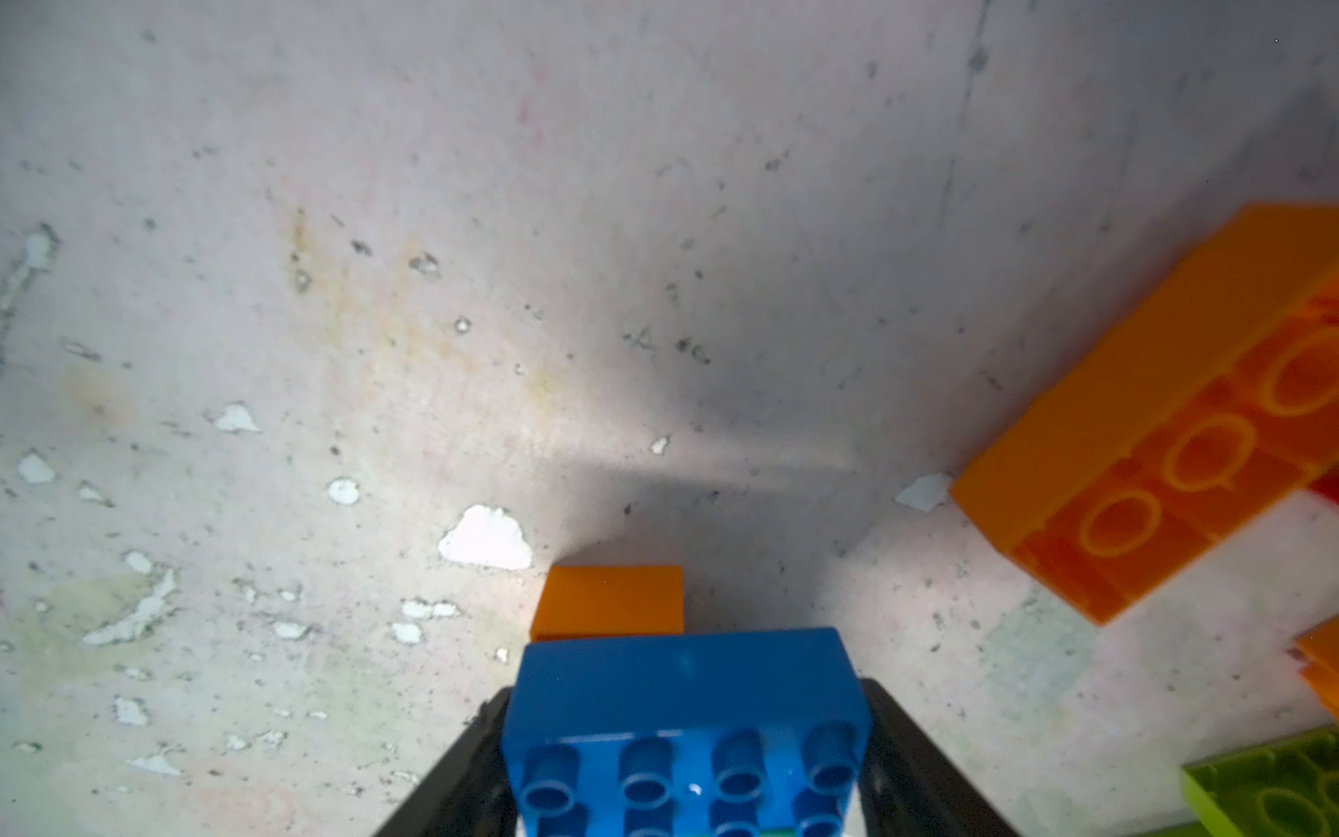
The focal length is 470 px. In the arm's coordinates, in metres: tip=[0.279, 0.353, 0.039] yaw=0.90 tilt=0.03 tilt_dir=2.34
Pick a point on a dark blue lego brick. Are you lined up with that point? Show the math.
Dark blue lego brick: pixel (662, 736)
Going straight down, the gripper lands at: (679, 701)
Error right in the image ~ -0.004 m
Error up in the image ~ 0.011 m, ignoring height (the point only appears below the landing spot because of the viewpoint)
Image right, in the arm's axes = (cos(yaw), sin(yaw)) = (cos(0.90), sin(0.90)) = (0.622, 0.783)
Image up, in the arm's axes = (-sin(yaw), cos(yaw)) = (-0.783, 0.622)
Move = error right * image right + error up * image up = -0.004 * (0.622, 0.783) + 0.011 * (-0.783, 0.622) = (-0.011, 0.004) m
Goal = tip + move = (0.279, 0.353) + (-0.011, 0.004) = (0.268, 0.357) m
Length of the move = sqrt((-0.011)**2 + 0.004**2) = 0.012 m
Lined up (within 0.02 m)? 0.012 < 0.02, so yes
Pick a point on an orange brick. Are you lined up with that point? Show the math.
Orange brick: pixel (593, 600)
Going straight down, the gripper lands at: (679, 701)
Error right in the image ~ -0.019 m
Error up in the image ~ 0.010 m
Image right, in the arm's axes = (cos(yaw), sin(yaw)) = (cos(0.90), sin(0.90)) = (0.622, 0.783)
Image up, in the arm's axes = (-sin(yaw), cos(yaw)) = (-0.783, 0.622)
Move = error right * image right + error up * image up = -0.019 * (0.622, 0.783) + 0.010 * (-0.783, 0.622) = (-0.020, -0.009) m
Goal = tip + move = (0.279, 0.353) + (-0.020, -0.009) = (0.259, 0.344) m
Length of the move = sqrt((-0.020)**2 + (-0.009)**2) = 0.022 m
Lined up (within 0.02 m)? 0.022 >= 0.02, so no
